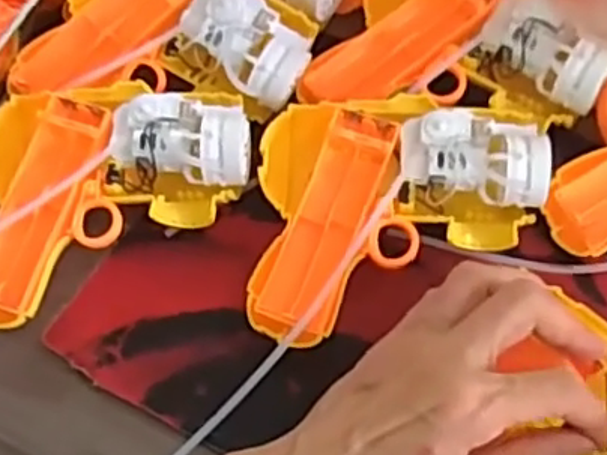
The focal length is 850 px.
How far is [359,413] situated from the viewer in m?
0.326

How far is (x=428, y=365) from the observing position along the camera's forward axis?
1.073 feet

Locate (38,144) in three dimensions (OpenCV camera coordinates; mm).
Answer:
(-134, -42, 428)

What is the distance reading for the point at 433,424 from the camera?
310 mm

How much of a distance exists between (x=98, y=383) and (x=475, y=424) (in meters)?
0.179

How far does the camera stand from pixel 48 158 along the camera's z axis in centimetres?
42.7

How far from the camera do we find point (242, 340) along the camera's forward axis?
40.5 centimetres

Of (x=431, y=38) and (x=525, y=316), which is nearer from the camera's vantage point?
(x=525, y=316)

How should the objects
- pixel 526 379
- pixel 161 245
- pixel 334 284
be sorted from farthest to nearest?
pixel 161 245 > pixel 334 284 > pixel 526 379

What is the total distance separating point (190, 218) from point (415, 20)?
162mm

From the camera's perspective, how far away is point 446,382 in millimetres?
314

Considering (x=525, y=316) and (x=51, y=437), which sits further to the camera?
(x=51, y=437)

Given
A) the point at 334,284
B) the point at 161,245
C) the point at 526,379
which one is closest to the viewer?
the point at 526,379

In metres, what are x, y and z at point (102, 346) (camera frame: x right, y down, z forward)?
(-0.096, 0.057, 0.405)

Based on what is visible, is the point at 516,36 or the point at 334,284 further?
the point at 516,36

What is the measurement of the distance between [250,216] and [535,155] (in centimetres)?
14.3

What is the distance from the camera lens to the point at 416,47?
1.480 ft

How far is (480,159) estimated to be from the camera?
1.310ft

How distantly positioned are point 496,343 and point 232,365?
0.432 ft

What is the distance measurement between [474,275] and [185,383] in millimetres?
144

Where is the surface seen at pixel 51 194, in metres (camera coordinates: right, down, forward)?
(-0.124, -0.016, 0.418)

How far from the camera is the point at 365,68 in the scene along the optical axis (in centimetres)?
44.9

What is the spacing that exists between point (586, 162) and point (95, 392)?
256 millimetres
